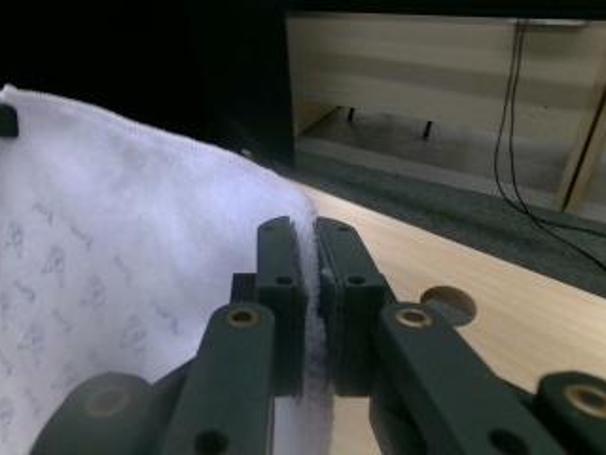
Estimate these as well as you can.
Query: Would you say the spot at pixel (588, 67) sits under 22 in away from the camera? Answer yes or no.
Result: no
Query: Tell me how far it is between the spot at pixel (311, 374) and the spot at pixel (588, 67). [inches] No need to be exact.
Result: approximately 55 in
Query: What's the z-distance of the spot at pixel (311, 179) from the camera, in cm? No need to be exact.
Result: approximately 176 cm
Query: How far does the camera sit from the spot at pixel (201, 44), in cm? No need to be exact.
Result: approximately 138 cm
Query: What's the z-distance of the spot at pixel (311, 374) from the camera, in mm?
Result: approximately 90 mm
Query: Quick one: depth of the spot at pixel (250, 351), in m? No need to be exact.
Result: approximately 0.06 m
